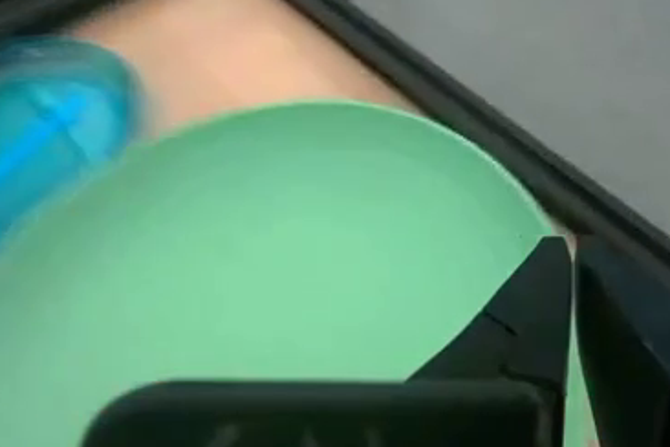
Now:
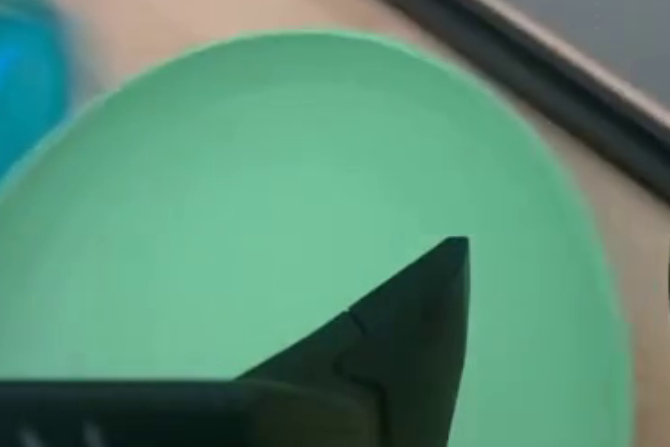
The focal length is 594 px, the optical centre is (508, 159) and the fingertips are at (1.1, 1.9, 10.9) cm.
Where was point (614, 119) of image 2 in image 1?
[572, 188]
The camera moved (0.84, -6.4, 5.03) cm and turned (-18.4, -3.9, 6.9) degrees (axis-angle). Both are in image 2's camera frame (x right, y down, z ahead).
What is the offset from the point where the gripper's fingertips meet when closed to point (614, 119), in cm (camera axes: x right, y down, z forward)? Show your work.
In image 1: (572, 188)
Lens distortion: small
Without the rotation = (572, 188) rotated by (18.4, 3.9, -6.9) degrees = (608, -18)
Shift in y = -18 - 119 = -137 px
Pixels from centre = -18 - 159 = -177 px
Depth = (focal length × move down - pixels from centre × move ahead) / shift = (594 × (-6.4) - (-177) × 5.03) / (-137) = (-3801.6 - (-890.31)) / (-137) = -2911.29 / (-137) = 21.3 cm
Right of the camera = (x - centre x) × depth / focal length = (614 - 508) × 21.3 / 594 = 3.8 cm
Down from the camera = (y - centre y) × depth / focal length = (119 - 159) × 21.3 / 594 = -1.4 cm
From the fingertips = (right, down, depth) - fingertips = (3.8, -1.4, 21.3) - (1.1, 1.9, 10.9) = (2.7, -3.3, 10.4) cm
If I closed now, would that point be between the fingertips? no
